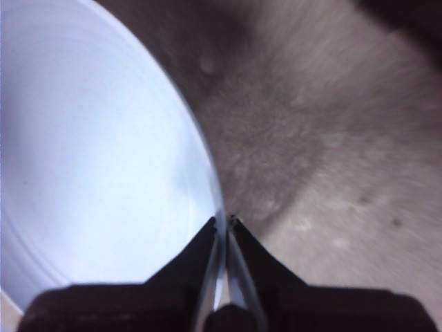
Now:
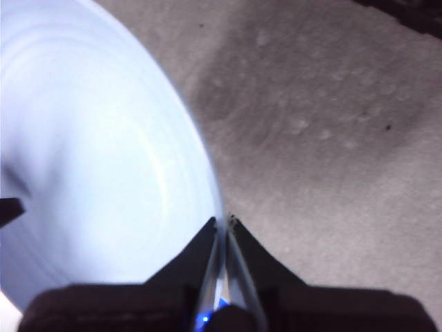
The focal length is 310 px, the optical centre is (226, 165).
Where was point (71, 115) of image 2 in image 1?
out of view
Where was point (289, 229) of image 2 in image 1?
out of view
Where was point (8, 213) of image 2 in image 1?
out of view
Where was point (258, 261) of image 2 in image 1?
on the gripper
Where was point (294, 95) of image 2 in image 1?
[260, 161]
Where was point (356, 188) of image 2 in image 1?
hidden
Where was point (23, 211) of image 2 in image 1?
out of view
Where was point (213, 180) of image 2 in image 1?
moved
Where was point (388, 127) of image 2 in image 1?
[399, 223]
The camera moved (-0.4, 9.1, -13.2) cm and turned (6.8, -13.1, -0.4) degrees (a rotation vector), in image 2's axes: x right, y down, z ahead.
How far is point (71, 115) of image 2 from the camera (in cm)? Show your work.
In image 1: out of view, so can't triangulate
Estimated depth ~ 17.5 cm
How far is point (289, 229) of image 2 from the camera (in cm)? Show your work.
In image 1: out of view, so can't triangulate
Estimated depth ~ 33.3 cm
